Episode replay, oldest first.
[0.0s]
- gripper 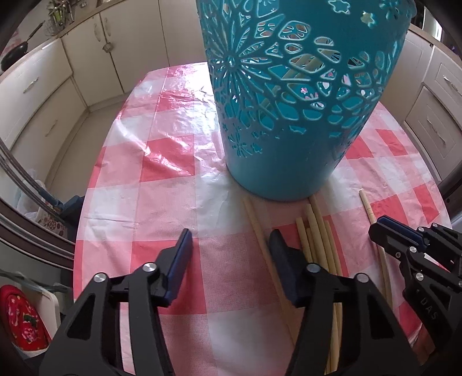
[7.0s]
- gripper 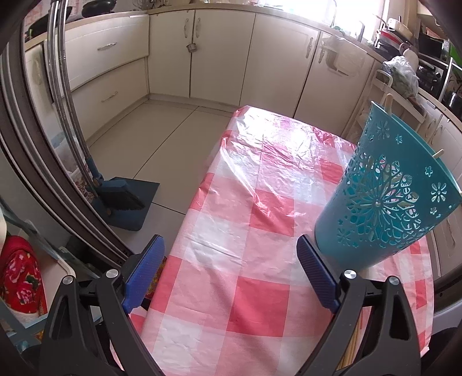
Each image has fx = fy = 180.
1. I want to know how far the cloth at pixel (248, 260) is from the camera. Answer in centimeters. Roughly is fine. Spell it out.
seventeen centimetres
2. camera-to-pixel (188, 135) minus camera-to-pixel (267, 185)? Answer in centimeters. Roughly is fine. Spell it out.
seventy-seven centimetres
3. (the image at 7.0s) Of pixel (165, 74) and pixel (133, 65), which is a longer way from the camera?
pixel (165, 74)
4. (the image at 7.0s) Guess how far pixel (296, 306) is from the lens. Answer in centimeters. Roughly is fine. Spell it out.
fourteen centimetres
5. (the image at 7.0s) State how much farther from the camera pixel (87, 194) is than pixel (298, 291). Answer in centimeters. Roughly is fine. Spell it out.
thirty-seven centimetres
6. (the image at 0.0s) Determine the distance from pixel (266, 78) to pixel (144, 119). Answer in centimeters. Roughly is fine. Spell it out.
twenty centimetres
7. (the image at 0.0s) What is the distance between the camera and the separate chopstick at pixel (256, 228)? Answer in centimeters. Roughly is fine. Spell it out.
fourteen centimetres
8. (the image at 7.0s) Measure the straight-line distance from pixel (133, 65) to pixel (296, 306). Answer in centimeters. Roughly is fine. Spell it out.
one hundred forty-one centimetres
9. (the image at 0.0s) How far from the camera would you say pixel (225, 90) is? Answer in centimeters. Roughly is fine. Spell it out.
eight centimetres
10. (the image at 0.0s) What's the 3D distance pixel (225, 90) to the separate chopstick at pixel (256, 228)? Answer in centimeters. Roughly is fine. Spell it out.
ten centimetres
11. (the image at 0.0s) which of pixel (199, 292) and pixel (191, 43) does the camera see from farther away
pixel (191, 43)
